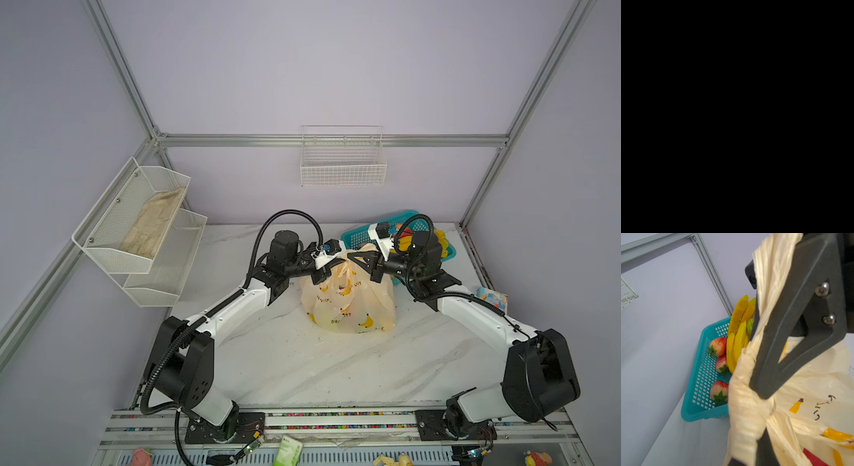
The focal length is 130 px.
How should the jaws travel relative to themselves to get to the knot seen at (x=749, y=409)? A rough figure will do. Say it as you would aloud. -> Left two millimetres / up twenty-nine millimetres / back thirteen millimetres.
